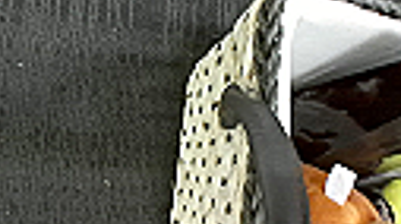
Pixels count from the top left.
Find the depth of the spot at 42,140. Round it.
Around 27 cm.

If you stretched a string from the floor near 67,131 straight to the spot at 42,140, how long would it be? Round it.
roughly 2 cm

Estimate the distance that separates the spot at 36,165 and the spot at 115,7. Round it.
I'd say 18 cm.

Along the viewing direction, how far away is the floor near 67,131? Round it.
Roughly 28 cm.

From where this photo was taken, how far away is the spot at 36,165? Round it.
It's about 26 cm away.

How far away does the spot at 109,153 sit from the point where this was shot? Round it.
The depth is 28 cm.

